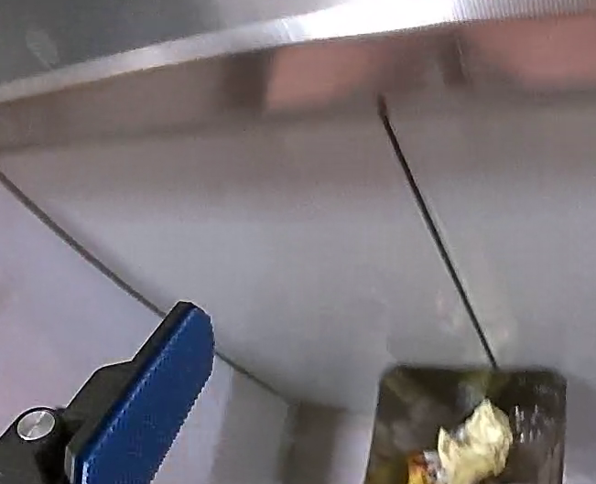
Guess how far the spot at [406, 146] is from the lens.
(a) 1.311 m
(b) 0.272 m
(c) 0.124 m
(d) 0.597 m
(b) 0.272 m
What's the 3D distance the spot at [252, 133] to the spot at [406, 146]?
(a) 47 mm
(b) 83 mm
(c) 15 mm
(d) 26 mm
(b) 83 mm
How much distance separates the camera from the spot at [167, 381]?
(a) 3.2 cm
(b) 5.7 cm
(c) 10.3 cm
(c) 10.3 cm
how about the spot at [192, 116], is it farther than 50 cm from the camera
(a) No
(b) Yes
(a) No
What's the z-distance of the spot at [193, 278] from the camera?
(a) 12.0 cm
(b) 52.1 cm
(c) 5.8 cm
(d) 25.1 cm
(b) 52.1 cm
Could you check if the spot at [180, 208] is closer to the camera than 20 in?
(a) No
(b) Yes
(b) Yes
